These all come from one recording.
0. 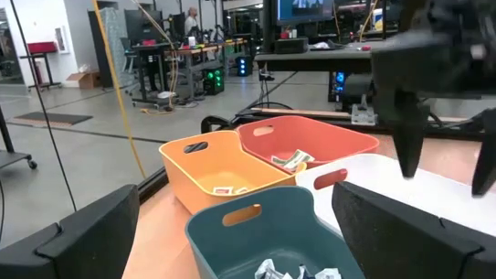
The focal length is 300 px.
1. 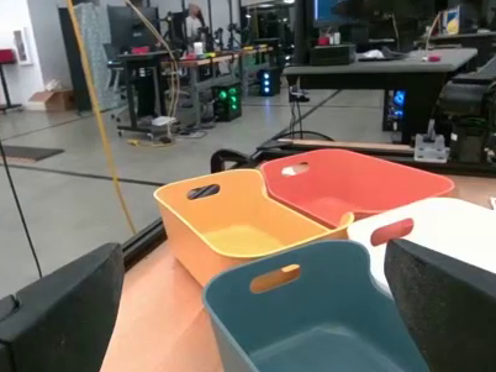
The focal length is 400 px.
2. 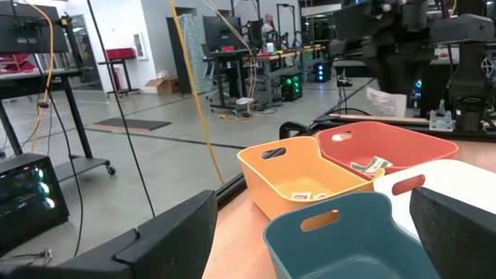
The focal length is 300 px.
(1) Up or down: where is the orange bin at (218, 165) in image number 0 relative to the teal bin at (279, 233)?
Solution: Up
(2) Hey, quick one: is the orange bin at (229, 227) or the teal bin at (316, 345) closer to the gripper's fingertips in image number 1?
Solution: The teal bin
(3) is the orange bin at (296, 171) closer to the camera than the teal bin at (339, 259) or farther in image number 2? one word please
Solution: Farther
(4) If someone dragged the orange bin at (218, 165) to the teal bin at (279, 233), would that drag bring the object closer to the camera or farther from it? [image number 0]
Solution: Closer
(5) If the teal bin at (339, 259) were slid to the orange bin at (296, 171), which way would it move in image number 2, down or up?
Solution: Up
